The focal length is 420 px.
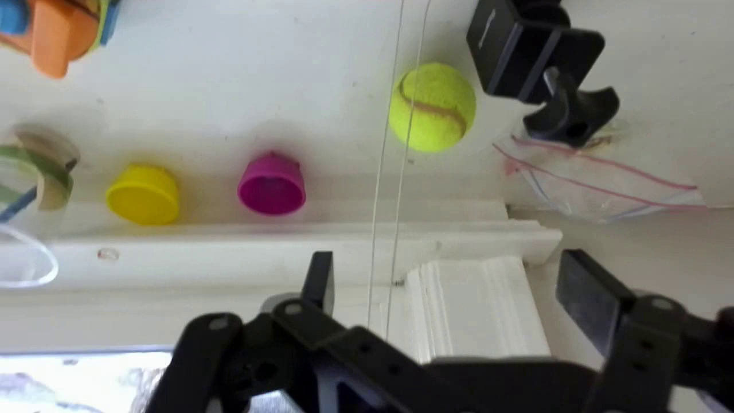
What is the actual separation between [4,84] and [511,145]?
0.42 meters

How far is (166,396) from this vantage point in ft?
0.28

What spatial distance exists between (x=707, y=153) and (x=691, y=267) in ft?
0.39

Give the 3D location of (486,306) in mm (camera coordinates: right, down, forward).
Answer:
(104, 86, 374)

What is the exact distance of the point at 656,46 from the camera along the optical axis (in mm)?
321

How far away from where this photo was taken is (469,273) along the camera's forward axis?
394 mm

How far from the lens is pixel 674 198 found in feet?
1.55

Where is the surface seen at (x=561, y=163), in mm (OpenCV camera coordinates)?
(189, -45, 415)

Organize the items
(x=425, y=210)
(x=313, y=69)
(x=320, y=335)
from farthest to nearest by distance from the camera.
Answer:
(x=425, y=210), (x=313, y=69), (x=320, y=335)

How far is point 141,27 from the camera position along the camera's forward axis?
0.28m

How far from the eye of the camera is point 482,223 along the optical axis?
1.302ft

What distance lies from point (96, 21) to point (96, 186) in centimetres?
21.6

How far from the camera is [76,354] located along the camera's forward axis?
0.41m

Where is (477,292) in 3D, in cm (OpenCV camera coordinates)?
(9.8, 7.6, 38.2)

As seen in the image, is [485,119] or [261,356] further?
[485,119]

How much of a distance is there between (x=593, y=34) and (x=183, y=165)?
343 mm

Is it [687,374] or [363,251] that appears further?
[363,251]

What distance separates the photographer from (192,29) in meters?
0.29

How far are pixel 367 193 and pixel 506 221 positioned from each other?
142mm

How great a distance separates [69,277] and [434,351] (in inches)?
13.76

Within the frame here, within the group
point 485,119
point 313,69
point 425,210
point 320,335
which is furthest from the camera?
point 425,210

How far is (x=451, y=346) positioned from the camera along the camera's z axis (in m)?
0.35

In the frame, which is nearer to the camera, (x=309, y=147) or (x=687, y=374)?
(x=687, y=374)
